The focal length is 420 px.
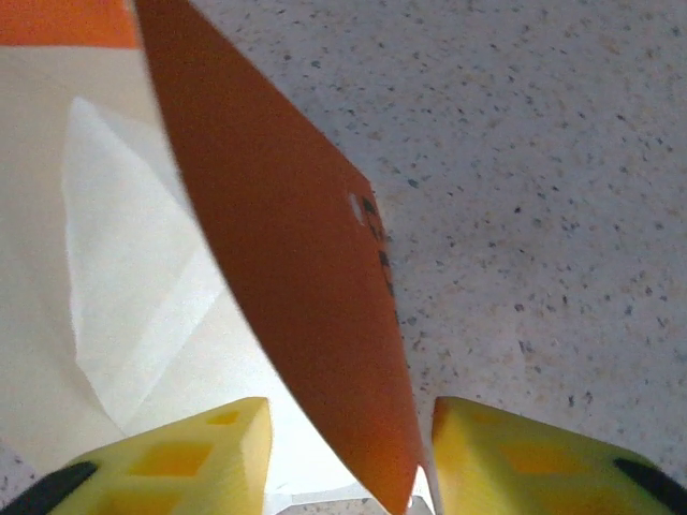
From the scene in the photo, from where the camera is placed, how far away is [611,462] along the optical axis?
0.06 m

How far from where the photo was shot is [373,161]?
0.18m

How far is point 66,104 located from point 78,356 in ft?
0.40

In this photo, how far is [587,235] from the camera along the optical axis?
0.17m

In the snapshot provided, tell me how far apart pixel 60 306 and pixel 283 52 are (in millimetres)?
153

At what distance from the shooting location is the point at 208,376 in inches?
6.66

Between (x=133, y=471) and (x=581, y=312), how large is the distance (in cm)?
16.0

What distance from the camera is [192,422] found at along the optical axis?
7.8cm

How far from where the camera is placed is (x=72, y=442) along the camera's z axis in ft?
0.57

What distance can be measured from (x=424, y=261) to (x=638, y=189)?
3.59 inches

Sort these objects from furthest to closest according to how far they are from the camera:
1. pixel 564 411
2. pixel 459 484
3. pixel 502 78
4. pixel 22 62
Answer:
pixel 22 62 → pixel 502 78 → pixel 564 411 → pixel 459 484

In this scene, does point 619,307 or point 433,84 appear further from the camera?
point 433,84

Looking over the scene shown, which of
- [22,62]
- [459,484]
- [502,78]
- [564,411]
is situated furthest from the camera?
[22,62]

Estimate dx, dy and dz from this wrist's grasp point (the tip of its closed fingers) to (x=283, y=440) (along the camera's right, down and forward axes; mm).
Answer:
(-25, 35, 71)

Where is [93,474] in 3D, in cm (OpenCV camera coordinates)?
(-3.7, 3.1, 6.1)

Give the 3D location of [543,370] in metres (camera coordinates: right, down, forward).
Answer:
(0.077, 0.042, 0.161)

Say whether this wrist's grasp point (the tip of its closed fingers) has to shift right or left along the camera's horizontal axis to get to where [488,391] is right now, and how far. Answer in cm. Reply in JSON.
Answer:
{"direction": "right", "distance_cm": 5.4}

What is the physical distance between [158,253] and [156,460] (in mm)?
127

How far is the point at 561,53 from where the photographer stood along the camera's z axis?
182 millimetres

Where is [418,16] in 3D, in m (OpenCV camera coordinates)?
(0.034, -0.114, 0.193)

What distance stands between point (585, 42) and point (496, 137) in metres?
0.06

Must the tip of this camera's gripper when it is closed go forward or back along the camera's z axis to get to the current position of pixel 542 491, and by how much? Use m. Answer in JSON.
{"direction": "back", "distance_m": 0.036}

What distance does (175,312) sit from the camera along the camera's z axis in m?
0.17

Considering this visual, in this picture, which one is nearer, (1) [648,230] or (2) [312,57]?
(1) [648,230]

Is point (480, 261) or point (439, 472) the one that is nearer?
point (439, 472)

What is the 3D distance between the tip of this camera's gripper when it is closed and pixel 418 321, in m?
0.08

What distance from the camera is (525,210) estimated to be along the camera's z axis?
0.566 ft
